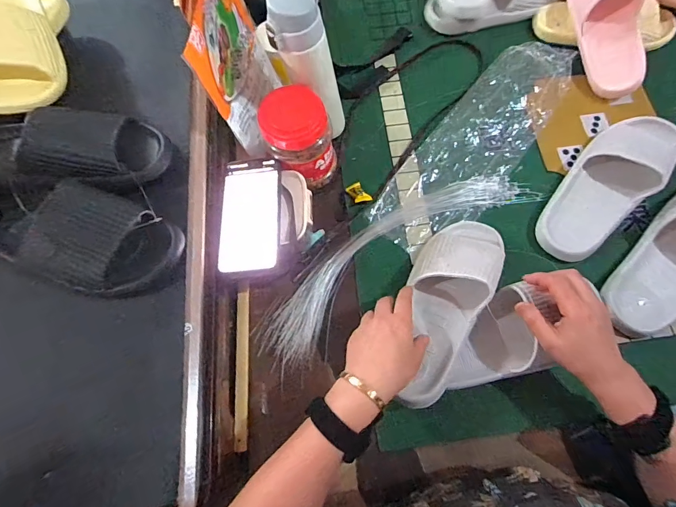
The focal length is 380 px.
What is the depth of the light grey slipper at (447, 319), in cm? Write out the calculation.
Opposite edges: (473, 221), (408, 407)
Real span across the view ≈ 25.0 cm
Span in pixels = √((473 - 408)² + (407 - 221)²) = 197 px
Depth = focal length · real span / span in pixels = 380 · 25.0 / 197 = 48.2 cm
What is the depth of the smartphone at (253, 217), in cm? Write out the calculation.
Opposite edges: (251, 160), (249, 274)
Real span across the view ≈ 14.7 cm
Span in pixels = √((251 - 249)² + (274 - 160)²) = 114 px
Depth = focal length · real span / span in pixels = 380 · 14.7 / 114 = 49.0 cm
